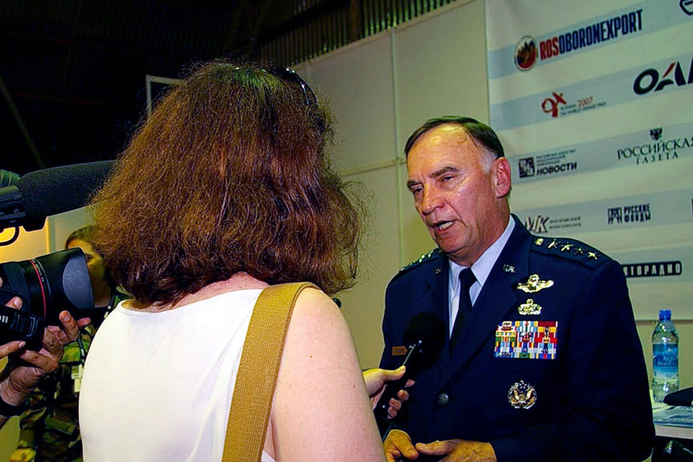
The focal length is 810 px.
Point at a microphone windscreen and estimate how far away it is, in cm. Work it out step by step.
Pixel: (61, 187)
Opposite edges: (23, 199), (112, 166)
Size in the image = √((112 − 23)² + (199 − 166)²) = 95 px
Physical size ≈ 11.4 cm
Depth = focal length × physical size / size in the image = 810 × 11.4 / 95 = 97.2 cm
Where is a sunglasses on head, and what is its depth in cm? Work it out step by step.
Pixel: (303, 88)
Opposite edges: (280, 67), (325, 128)
Size in the image = √((325 − 280)² + (128 − 67)²) = 76 px
Physical size ≈ 7.7 cm
Depth = focal length × physical size / size in the image = 810 × 7.7 / 76 = 82.1 cm
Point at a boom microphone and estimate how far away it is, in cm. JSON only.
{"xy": [6, 203], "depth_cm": 93.0}
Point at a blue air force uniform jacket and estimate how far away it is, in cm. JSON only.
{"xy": [525, 392], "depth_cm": 134.9}
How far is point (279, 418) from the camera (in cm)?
68.0
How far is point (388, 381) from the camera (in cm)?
128.5
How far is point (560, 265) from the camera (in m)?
1.385
